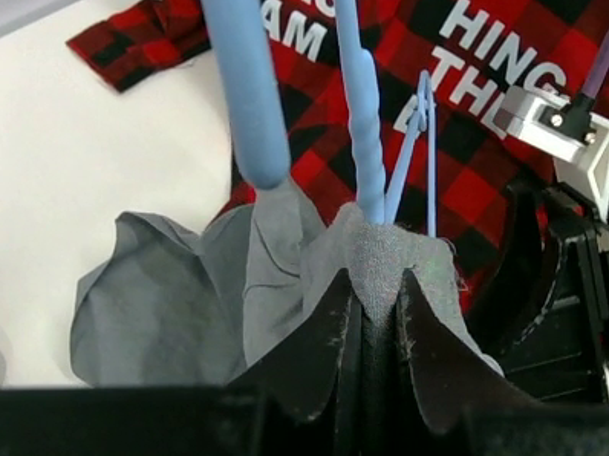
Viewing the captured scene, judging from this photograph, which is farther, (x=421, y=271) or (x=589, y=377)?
(x=589, y=377)

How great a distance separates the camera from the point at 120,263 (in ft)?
1.555

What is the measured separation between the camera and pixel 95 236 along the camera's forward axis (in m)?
0.567

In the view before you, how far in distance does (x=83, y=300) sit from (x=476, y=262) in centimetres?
32.0

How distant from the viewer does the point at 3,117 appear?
2.078ft

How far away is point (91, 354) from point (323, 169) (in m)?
0.243

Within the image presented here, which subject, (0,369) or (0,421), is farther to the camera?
(0,369)

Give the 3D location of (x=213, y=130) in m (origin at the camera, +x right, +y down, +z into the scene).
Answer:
(-0.092, -0.100, 0.626)

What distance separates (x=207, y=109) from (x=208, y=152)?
0.056 meters

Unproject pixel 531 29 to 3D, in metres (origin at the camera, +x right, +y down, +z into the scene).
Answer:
(0.173, -0.152, 0.435)

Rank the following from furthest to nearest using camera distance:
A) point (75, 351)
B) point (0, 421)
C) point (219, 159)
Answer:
point (219, 159) > point (75, 351) > point (0, 421)

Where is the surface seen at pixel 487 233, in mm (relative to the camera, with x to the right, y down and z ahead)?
(164, 5, 521)

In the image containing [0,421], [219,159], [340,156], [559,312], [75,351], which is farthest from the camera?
[219,159]

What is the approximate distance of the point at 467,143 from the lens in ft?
1.688

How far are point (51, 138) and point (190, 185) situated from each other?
0.152 m

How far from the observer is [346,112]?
53.8 cm

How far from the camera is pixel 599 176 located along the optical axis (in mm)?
283

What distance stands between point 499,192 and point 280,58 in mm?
237

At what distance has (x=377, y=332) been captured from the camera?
11.4 cm

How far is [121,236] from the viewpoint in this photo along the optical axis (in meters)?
0.478

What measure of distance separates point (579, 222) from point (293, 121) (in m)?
0.344

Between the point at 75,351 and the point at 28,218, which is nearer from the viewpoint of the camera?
the point at 75,351

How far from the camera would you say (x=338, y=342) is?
0.322 feet
